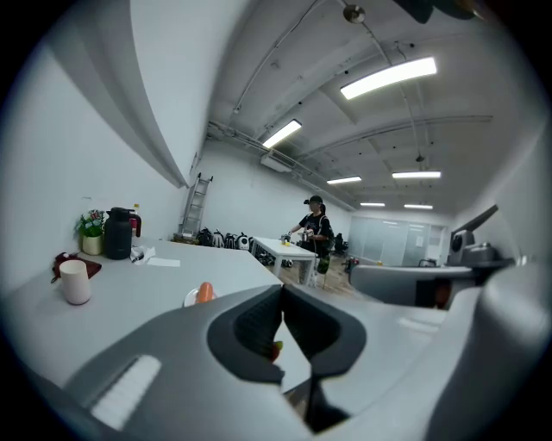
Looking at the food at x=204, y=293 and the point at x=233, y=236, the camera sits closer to the food at x=204, y=293.
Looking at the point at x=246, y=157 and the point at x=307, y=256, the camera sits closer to the point at x=307, y=256.
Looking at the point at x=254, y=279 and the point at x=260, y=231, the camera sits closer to the point at x=254, y=279.
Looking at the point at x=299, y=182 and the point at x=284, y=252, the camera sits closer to the point at x=284, y=252.
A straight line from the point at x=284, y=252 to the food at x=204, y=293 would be 0.99 m long.
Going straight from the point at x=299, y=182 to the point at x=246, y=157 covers 2.17 m.
